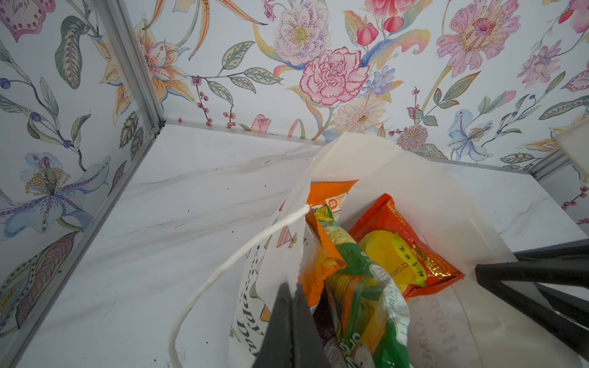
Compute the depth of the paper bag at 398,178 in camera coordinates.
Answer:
Around 189 mm.
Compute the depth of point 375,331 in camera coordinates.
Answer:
Around 114 mm.
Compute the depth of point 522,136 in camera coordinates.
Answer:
Around 618 mm.
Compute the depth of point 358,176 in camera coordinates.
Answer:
Around 194 mm.
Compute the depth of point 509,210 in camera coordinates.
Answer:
Around 537 mm.
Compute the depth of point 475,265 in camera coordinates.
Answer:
Around 170 mm.
